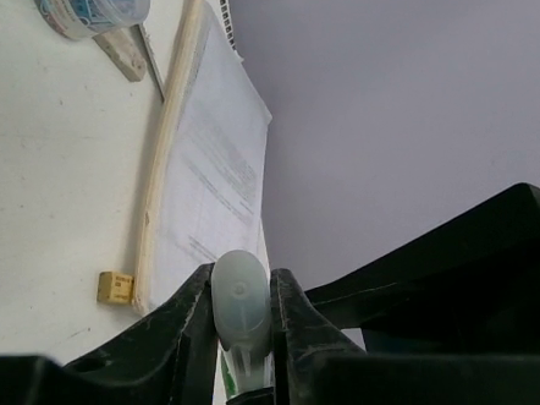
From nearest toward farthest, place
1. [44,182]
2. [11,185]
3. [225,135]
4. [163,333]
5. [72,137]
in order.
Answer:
[163,333]
[11,185]
[44,182]
[72,137]
[225,135]

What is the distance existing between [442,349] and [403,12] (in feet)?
1.731

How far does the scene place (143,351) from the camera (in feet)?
0.265

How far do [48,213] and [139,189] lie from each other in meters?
0.101

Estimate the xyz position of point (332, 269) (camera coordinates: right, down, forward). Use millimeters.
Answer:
(90, 97, 686)

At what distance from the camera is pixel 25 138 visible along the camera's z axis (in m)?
0.298

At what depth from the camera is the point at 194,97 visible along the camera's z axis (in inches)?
18.72

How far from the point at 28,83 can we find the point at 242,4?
0.436m

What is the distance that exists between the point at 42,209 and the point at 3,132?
5.2 cm

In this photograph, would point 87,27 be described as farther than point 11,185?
Yes

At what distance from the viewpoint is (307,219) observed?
69.1 centimetres

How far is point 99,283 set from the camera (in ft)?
1.129

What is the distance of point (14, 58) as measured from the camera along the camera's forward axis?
298mm

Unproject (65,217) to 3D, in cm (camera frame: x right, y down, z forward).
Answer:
(-13.9, 1.0, 32.2)

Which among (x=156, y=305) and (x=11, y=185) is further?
(x=156, y=305)

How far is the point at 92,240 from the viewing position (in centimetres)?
34.4

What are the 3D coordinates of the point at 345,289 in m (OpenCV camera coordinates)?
(0.027, 0.032, 0.174)

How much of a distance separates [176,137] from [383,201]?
12.91 inches

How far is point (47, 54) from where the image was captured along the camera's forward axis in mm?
324

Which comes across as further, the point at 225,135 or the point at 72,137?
the point at 225,135

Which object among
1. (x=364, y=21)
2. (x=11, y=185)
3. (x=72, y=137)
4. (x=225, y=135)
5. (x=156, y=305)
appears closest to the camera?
(x=11, y=185)

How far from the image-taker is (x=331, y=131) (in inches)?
26.08

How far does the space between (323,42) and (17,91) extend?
0.443 metres
